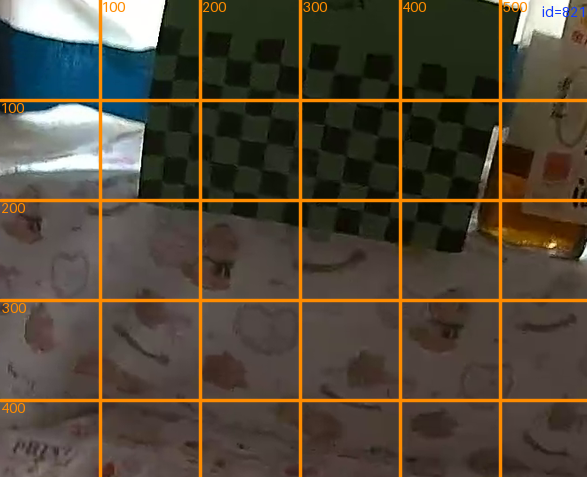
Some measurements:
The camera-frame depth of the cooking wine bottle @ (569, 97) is 0.276 meters.
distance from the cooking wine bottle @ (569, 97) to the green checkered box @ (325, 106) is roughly 0.140 meters
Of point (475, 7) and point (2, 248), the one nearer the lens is point (475, 7).
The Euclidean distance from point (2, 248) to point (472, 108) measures 0.298 meters.
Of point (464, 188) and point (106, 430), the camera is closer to point (464, 188).
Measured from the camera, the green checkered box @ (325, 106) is 0.263 meters away.
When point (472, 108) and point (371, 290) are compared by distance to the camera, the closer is point (472, 108).
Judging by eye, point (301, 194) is 0.277 meters from the camera.
